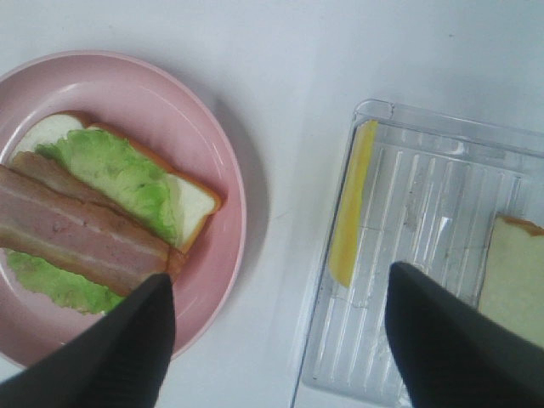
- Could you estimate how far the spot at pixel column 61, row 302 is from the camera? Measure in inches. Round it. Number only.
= 11
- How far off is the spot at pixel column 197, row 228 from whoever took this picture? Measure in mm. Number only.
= 268
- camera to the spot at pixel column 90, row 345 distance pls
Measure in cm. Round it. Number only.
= 8
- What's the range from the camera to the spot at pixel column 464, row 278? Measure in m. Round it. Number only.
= 0.28
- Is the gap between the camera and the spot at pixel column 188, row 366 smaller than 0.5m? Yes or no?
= yes
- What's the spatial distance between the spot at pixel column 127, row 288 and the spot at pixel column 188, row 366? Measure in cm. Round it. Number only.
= 8
